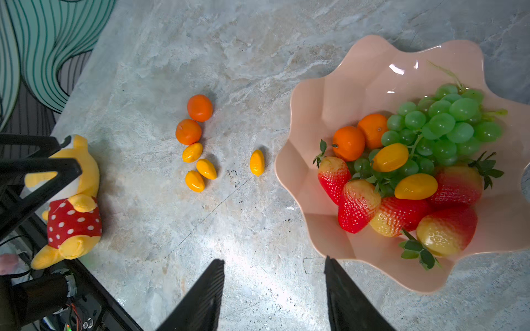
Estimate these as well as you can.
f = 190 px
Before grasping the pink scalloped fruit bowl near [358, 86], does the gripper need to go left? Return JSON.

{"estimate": false}

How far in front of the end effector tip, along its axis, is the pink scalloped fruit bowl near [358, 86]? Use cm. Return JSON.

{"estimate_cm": 20}

